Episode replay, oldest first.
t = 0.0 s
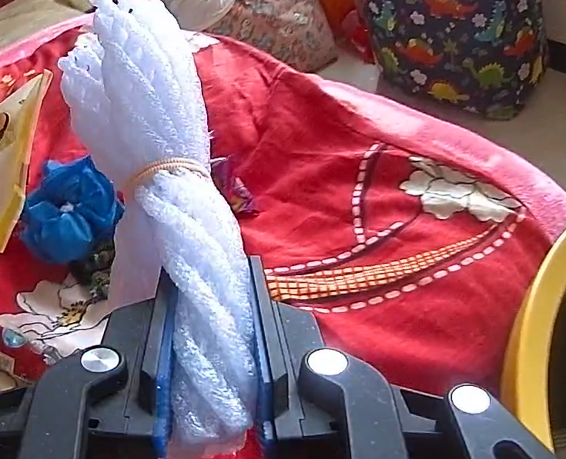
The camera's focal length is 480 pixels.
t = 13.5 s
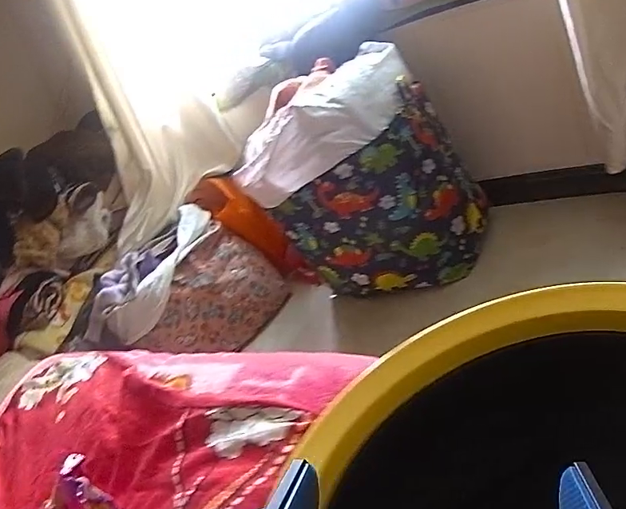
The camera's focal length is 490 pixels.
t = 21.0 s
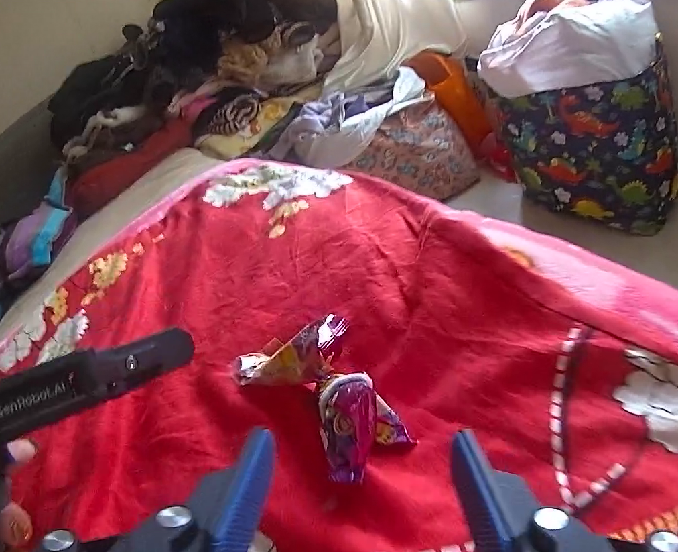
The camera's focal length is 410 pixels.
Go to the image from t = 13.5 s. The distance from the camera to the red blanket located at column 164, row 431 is 36.2 centimetres.
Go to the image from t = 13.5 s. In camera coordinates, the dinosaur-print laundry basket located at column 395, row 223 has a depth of 116.6 centimetres.
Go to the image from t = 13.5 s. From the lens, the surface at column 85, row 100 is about 202.7 centimetres away.
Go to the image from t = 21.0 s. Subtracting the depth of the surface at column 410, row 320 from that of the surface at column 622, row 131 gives 50.8 centimetres.
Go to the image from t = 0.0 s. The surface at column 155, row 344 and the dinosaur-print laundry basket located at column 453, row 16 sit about 111.3 centimetres from each other.
